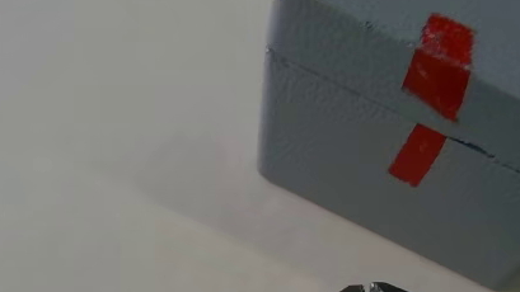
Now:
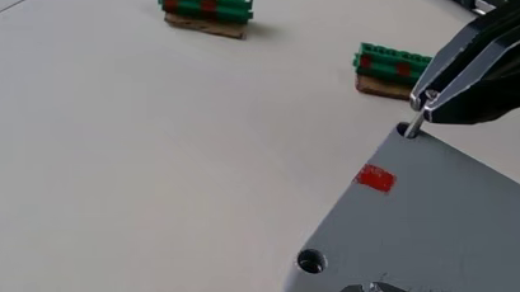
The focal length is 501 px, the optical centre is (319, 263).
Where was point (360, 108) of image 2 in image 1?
out of view
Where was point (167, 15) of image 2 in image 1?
out of view
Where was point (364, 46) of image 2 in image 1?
out of view
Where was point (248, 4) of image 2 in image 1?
out of view
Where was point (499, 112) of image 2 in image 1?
out of view
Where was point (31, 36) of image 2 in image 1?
out of view
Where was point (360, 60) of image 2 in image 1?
out of view
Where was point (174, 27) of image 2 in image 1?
out of view
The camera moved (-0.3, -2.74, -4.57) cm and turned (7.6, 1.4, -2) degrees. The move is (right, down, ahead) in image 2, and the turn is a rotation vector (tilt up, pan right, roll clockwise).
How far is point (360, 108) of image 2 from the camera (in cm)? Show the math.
Match in image 1: out of view, so can't triangulate
Estimated depth ≈ 26.1 cm
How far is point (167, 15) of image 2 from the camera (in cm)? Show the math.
Match in image 1: out of view, so can't triangulate
Estimated depth ≈ 25.8 cm
